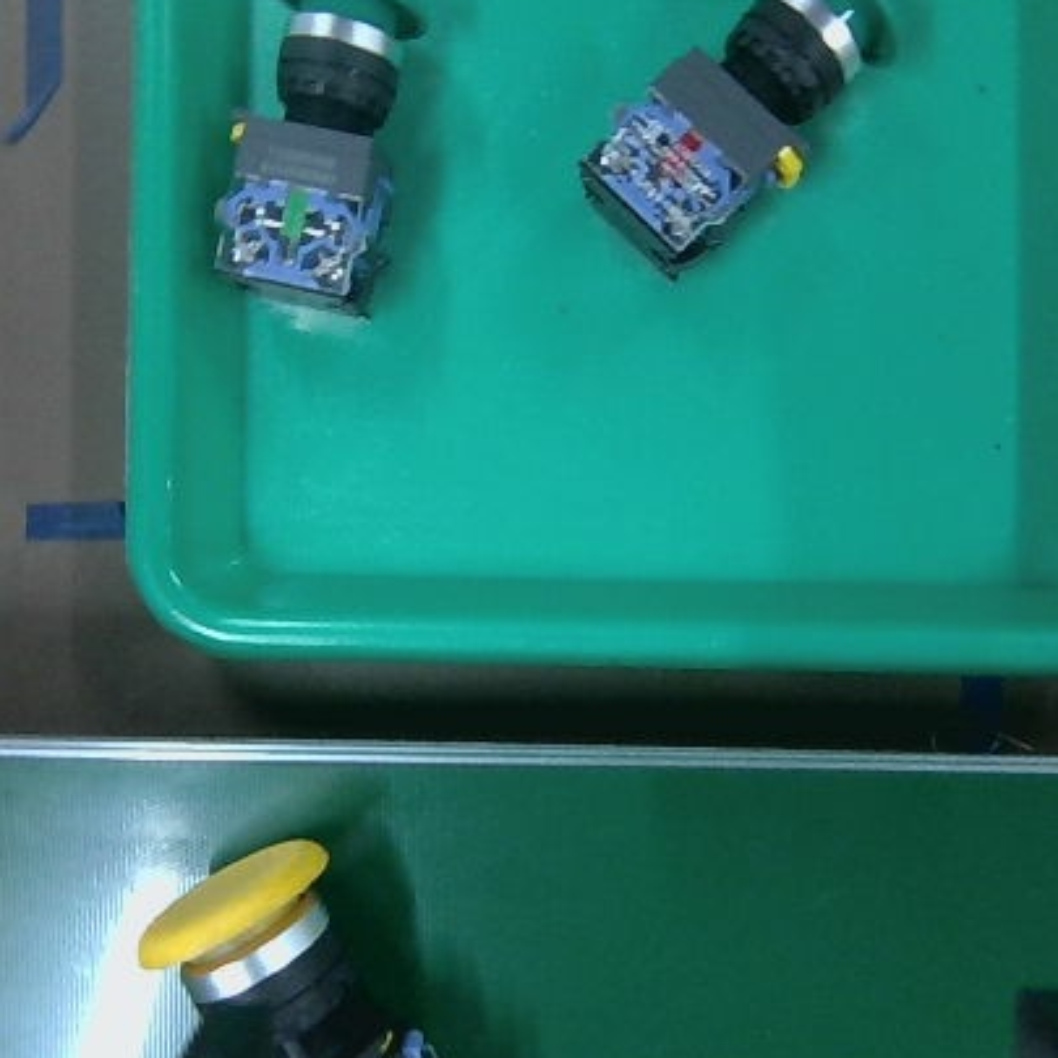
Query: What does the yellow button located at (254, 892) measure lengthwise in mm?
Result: 40
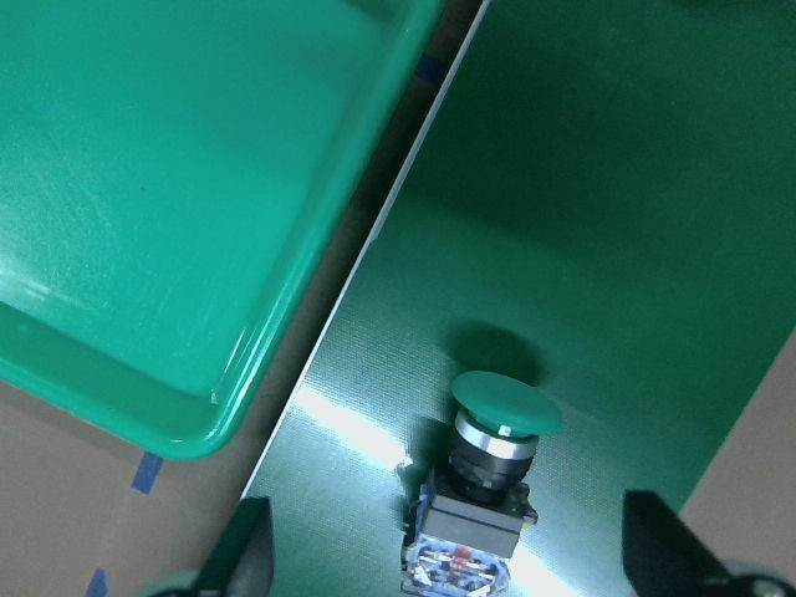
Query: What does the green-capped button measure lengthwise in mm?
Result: 38
